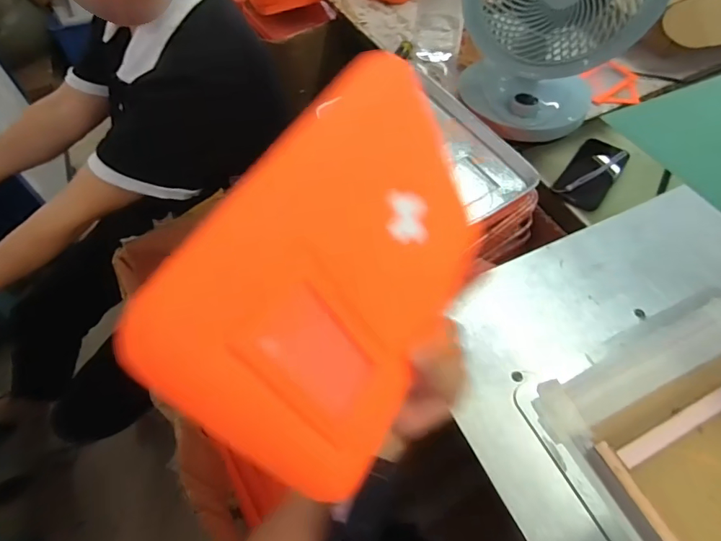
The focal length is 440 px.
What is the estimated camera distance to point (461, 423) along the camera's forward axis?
0.371m

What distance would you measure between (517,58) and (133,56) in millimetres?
488

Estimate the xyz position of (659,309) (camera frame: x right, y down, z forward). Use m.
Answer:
(0.295, 0.038, 0.430)

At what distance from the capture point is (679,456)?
1.171 feet

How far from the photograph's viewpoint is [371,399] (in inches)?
10.98

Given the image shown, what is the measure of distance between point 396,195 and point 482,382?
0.198 m

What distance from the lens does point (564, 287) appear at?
44.9cm

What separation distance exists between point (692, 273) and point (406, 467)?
0.394 m

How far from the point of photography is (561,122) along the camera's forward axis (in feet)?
2.006

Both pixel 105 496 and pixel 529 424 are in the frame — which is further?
pixel 105 496

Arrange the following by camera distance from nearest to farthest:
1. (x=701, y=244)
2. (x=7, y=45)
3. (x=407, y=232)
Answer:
(x=407, y=232), (x=701, y=244), (x=7, y=45)

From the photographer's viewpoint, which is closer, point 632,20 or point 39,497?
point 632,20

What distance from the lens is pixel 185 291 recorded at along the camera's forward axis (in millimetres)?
202

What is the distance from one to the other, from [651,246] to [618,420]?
0.685 feet

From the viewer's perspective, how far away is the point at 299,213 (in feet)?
0.801

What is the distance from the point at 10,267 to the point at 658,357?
29.55 inches

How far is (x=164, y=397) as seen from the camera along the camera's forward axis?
0.654 feet

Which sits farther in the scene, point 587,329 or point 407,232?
point 587,329

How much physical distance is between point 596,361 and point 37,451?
1.177 metres

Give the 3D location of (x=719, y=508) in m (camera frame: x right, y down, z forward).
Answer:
(0.277, 0.184, 0.337)

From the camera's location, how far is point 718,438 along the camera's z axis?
1.195 feet

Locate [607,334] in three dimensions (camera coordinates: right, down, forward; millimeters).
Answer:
(235, 61, 415)

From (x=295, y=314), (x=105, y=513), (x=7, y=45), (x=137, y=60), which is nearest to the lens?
(x=295, y=314)
